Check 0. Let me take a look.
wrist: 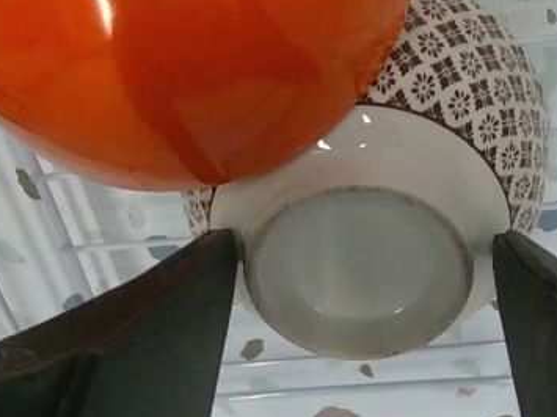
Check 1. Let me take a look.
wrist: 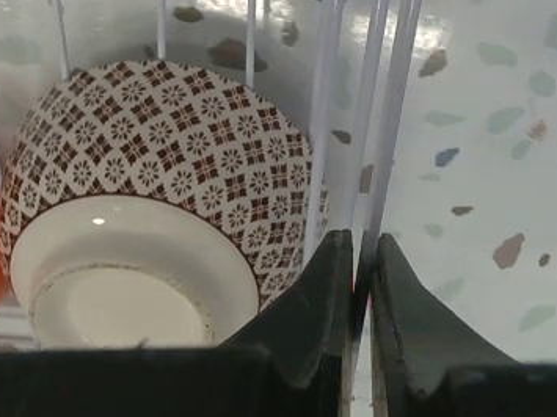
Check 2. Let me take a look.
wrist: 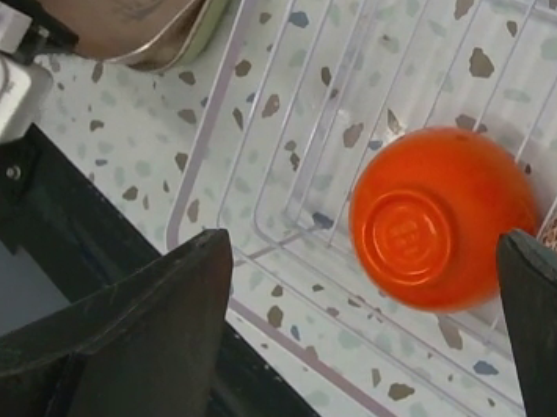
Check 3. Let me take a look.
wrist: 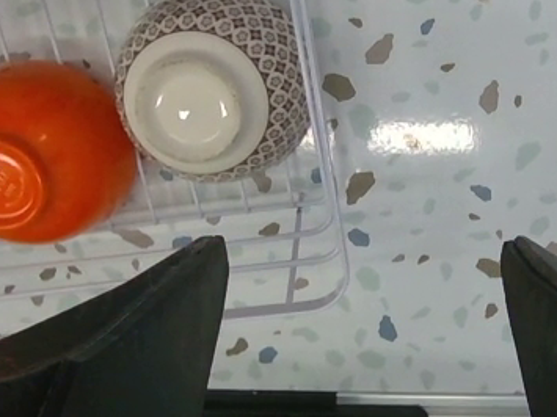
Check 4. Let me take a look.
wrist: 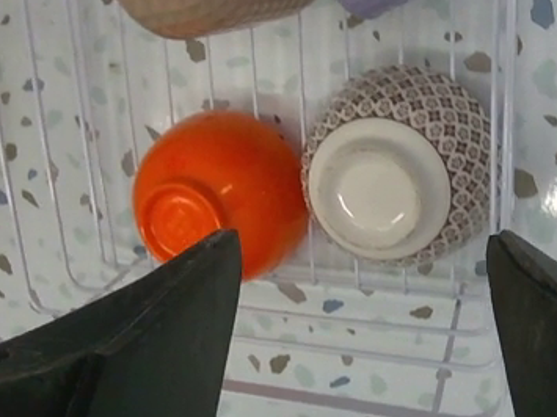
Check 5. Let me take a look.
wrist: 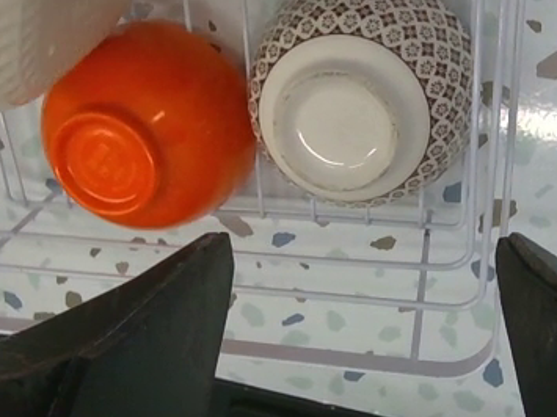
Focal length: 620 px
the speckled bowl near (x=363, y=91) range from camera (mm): 244
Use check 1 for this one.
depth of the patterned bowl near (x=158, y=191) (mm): 182
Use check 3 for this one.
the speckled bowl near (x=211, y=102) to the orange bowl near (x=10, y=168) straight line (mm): 114
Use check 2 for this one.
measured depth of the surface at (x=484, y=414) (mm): 391
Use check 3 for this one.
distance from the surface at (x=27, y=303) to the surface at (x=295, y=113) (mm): 260
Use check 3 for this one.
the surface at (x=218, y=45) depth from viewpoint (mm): 305
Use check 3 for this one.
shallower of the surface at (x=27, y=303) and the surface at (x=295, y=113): surface at (x=295, y=113)
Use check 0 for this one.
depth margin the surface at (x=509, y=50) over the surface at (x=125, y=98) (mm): 38
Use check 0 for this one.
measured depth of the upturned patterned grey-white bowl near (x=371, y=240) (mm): 140
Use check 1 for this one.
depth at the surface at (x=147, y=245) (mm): 181
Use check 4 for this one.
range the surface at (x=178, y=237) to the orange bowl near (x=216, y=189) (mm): 37
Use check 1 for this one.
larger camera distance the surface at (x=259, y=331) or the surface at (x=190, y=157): surface at (x=190, y=157)
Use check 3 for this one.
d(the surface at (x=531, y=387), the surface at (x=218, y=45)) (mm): 233
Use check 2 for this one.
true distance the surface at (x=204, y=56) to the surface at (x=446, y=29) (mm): 202
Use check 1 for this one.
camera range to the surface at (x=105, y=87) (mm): 193
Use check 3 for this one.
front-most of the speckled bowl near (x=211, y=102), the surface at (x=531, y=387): surface at (x=531, y=387)
